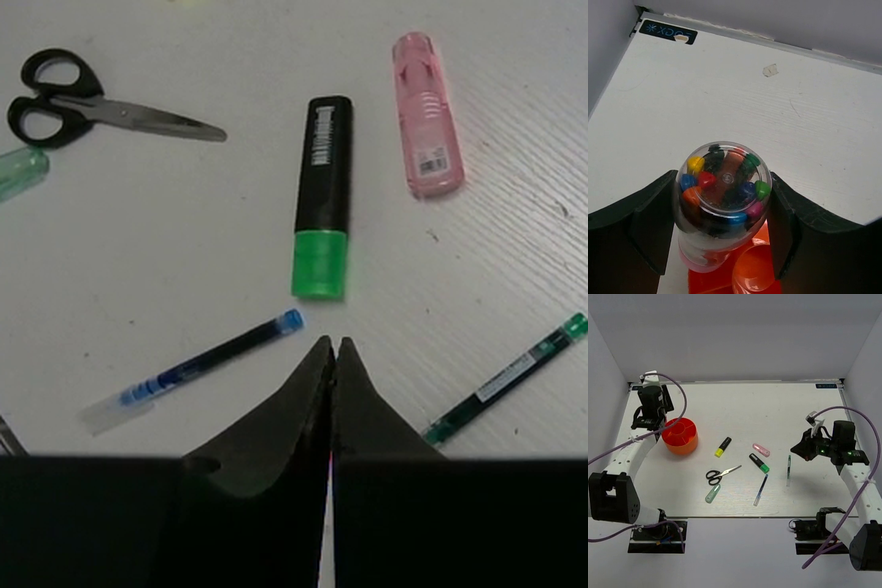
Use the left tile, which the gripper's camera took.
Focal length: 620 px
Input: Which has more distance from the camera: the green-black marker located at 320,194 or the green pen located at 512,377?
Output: green-black marker
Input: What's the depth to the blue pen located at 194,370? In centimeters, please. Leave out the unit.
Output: 33.7
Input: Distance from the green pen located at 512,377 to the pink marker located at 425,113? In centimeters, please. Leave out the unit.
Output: 13.2
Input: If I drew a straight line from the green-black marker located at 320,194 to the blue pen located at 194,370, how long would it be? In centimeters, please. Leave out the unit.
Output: 11.4
